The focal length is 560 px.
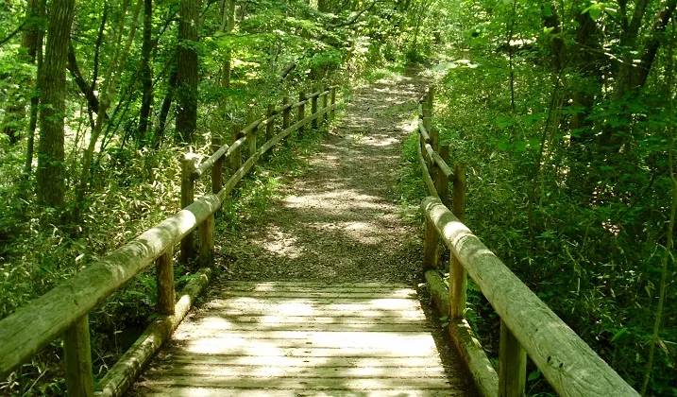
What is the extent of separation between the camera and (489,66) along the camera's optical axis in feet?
23.1

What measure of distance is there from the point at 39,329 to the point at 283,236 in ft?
18.7

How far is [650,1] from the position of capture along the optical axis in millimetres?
7125

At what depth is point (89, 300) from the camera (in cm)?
273

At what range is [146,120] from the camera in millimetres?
9578

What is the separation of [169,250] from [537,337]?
2915 mm

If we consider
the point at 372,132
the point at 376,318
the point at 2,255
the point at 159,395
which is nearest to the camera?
the point at 159,395

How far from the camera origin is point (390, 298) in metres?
5.51

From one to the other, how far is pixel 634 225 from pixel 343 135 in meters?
10.4

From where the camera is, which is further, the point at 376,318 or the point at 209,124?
the point at 209,124

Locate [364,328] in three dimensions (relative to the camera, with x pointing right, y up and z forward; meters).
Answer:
(0.22, -1.09, 4.68)

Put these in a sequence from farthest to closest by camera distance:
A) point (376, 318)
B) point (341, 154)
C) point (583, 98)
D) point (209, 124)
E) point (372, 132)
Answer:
1. point (372, 132)
2. point (341, 154)
3. point (209, 124)
4. point (583, 98)
5. point (376, 318)

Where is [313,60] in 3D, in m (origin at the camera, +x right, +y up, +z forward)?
(-0.75, 4.21, 16.97)

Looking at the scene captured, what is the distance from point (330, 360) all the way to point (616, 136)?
5.49 meters

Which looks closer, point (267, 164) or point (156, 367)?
point (156, 367)

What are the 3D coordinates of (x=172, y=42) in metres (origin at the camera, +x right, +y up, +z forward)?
(-2.77, 2.61, 9.30)

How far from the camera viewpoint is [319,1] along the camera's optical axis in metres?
20.9

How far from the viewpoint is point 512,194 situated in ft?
22.6

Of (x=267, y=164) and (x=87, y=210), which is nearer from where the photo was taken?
(x=87, y=210)

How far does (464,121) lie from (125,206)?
8.91m

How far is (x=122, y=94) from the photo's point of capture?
868cm

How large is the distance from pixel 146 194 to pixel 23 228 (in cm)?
145

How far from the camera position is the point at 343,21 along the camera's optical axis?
21.7 meters
